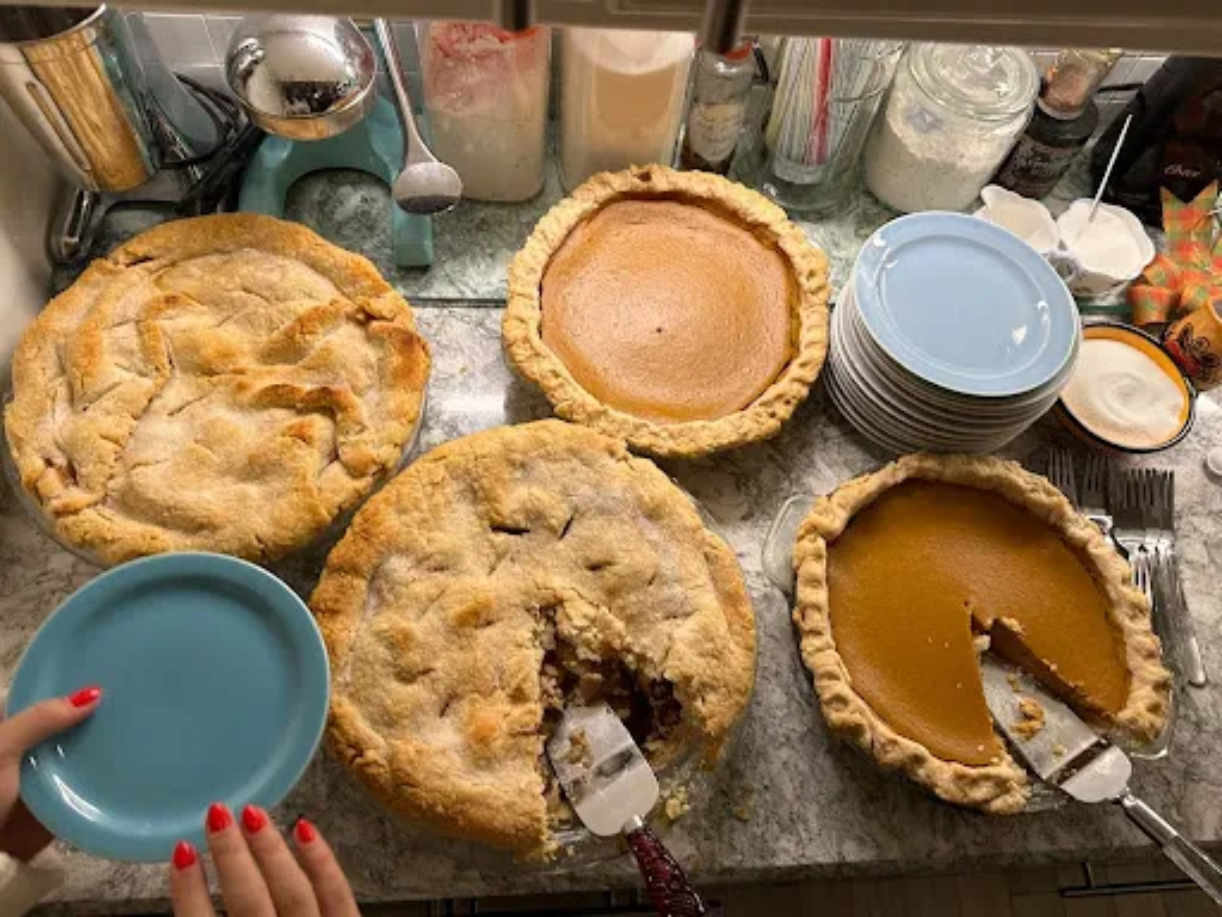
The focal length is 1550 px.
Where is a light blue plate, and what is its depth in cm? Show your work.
Location: (173, 700)
Edges: (41, 820), (292, 591)
Size in the image = √((292 − 41)² + (820 − 591)²) = 340 px
True size ≈ 18.8 cm
Depth = focal length × true size / size in the image = 1550 × 18.8 / 340 = 85.7 cm
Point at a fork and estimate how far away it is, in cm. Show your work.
Location: (1173, 576)
Edges: (1151, 471), (1194, 686)
Size in the image = √((1194 − 1151)² + (686 − 471)²) = 219 px
True size ≈ 14.8 cm
Depth = focal length × true size / size in the image = 1550 × 14.8 / 219 = 104.7 cm
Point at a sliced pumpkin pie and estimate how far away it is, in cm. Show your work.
Location: (958, 600)
Edges: (795, 552), (1168, 700)
Size in the image = √((1168 − 795)² + (700 − 552)²) = 401 px
True size ≈ 25.9 cm
Depth = focal length × true size / size in the image = 1550 × 25.9 / 401 = 100.1 cm
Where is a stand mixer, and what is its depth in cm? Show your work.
Location: (330, 120)
Edges: (242, 22), (430, 263)
Size in the image = √((430 − 242)² + (263 − 22)²) = 306 px
True size ≈ 20.6 cm
Depth = focal length × true size / size in the image = 1550 × 20.6 / 306 = 104.3 cm
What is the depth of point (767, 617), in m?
1.033
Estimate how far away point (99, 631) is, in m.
0.867
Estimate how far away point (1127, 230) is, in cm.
117.6
